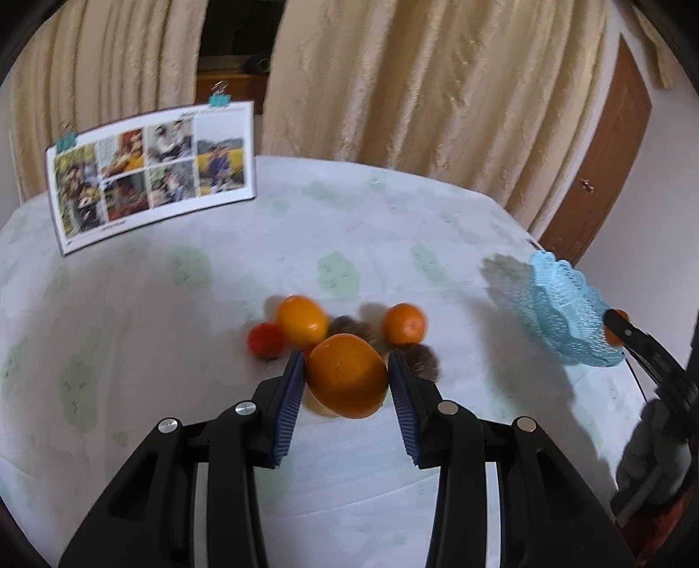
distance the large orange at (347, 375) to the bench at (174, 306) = 17.8 cm
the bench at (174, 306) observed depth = 20.2 cm
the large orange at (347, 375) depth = 11.1 cm
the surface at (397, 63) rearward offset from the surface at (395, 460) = 33.1 cm
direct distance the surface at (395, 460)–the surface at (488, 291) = 25.0 cm
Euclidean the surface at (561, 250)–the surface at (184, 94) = 230.8 cm
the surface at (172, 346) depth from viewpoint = 17.6 cm
